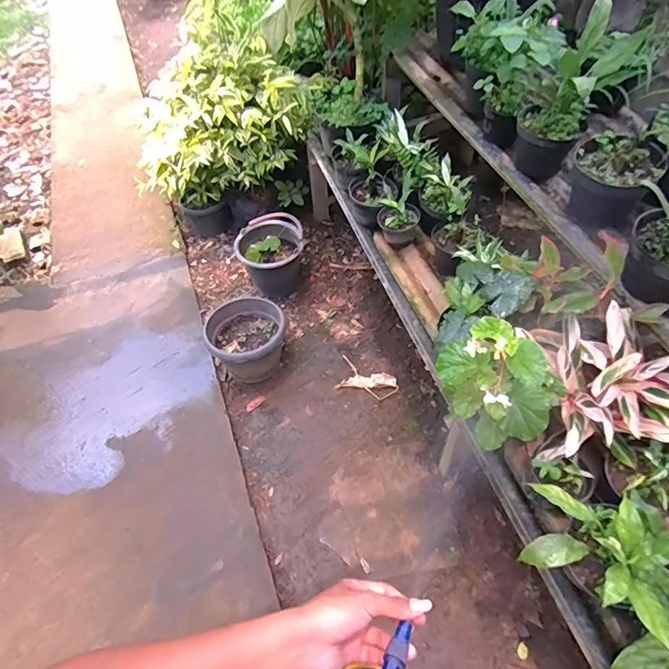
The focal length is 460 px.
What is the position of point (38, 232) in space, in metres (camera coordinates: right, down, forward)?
(-1.579, -0.543, 2.431)

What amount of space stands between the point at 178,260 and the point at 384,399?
1.192m

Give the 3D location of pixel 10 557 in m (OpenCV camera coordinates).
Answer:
(-0.993, 0.685, 1.396)

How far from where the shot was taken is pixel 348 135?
65.23 inches

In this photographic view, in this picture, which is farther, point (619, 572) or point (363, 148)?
point (363, 148)

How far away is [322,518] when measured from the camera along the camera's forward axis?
1.450 metres

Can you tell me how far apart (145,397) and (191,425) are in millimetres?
225

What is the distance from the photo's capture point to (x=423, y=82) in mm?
1656

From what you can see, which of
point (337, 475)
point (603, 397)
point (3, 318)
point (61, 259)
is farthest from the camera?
point (61, 259)

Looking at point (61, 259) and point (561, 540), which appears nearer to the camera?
point (561, 540)

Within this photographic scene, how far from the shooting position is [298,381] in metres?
1.774

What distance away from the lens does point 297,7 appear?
1.881 m

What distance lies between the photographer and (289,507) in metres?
1.474

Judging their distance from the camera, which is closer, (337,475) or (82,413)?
(337,475)

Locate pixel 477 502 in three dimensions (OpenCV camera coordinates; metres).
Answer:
(0.471, 0.552, 1.499)

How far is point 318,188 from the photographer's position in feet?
7.406

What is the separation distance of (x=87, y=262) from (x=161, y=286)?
0.472 meters

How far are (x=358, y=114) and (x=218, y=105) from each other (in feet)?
1.858

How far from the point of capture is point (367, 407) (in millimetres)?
1690

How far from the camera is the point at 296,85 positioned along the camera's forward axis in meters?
1.866

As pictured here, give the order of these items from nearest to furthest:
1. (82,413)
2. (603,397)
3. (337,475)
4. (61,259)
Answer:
1. (603,397)
2. (337,475)
3. (82,413)
4. (61,259)

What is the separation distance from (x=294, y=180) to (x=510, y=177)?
3.756 feet

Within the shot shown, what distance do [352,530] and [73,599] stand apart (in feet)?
2.772
